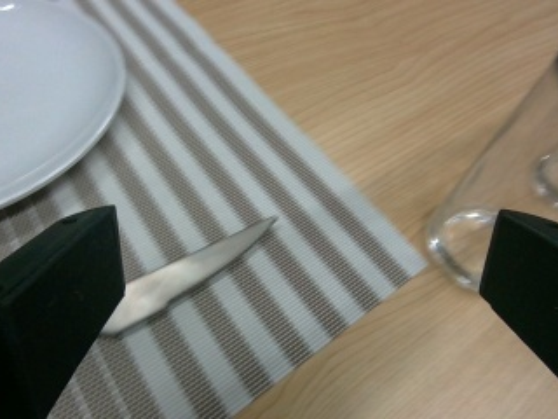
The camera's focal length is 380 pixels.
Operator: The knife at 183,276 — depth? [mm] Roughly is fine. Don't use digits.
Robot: One hundred eighty-three millimetres
